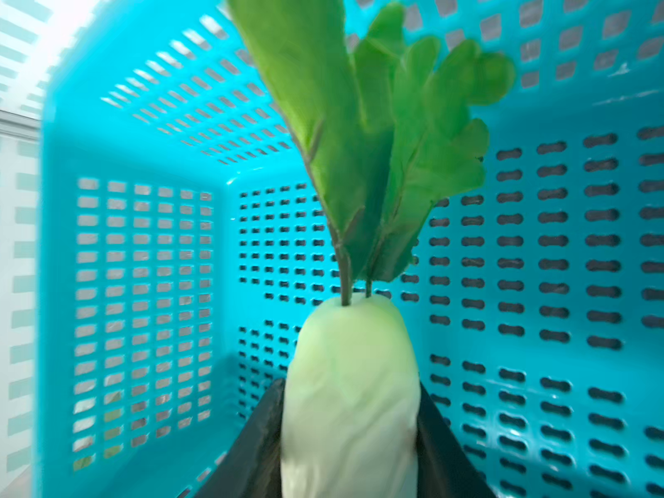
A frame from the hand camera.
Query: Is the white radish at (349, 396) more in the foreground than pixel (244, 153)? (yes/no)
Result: yes
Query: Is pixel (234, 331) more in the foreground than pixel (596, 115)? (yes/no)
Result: no
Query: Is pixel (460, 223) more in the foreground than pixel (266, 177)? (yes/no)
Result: yes
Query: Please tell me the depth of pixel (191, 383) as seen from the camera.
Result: roughly 22.2 cm
